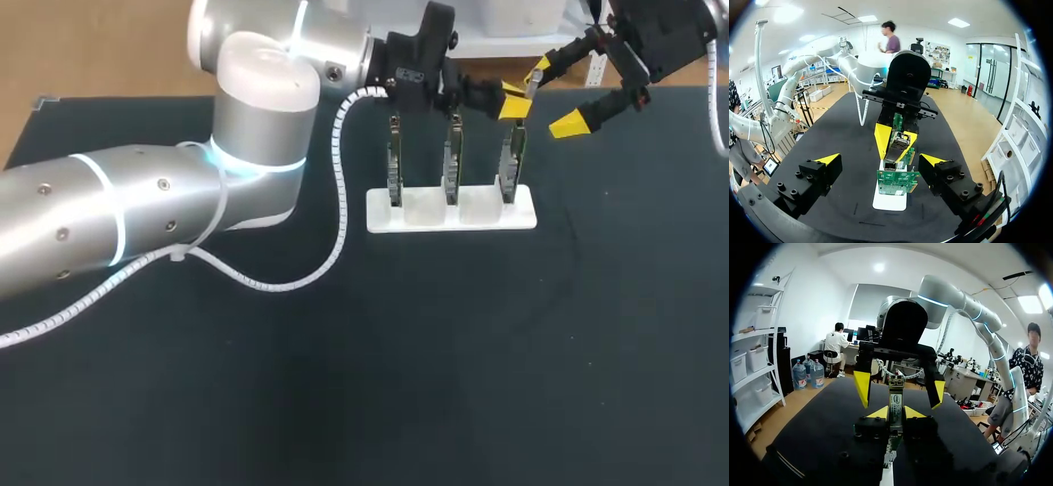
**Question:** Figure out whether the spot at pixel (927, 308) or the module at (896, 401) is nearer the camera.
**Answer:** The module at (896, 401) is nearer.

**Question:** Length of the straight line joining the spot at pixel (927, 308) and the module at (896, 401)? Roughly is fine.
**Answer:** Close to 0.3 metres.

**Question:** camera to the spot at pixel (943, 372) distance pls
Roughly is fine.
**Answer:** Depth: 2.4 metres.

